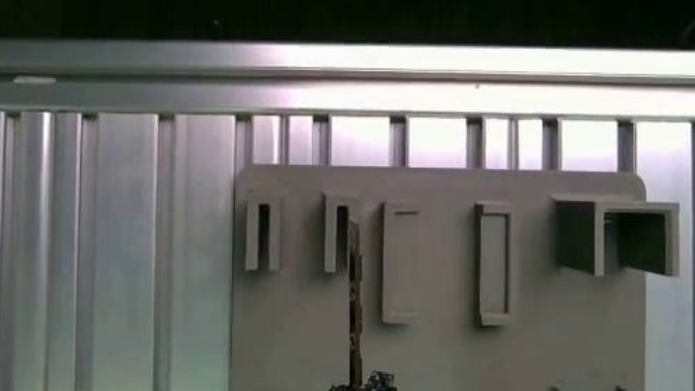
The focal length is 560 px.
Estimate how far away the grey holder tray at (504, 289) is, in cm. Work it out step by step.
Physical size ≈ 20.7 cm
Opposite edges: (232, 326), (643, 336)
Apparent size = √((643 − 232)² + (336 − 326)²) = 411 px
Distance = focal length × physical size ÷ apparent size = 560 × 20.7 ÷ 411 = 28.2 cm
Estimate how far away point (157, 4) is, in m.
1.082
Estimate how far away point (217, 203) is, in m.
0.282
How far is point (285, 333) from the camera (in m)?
0.276
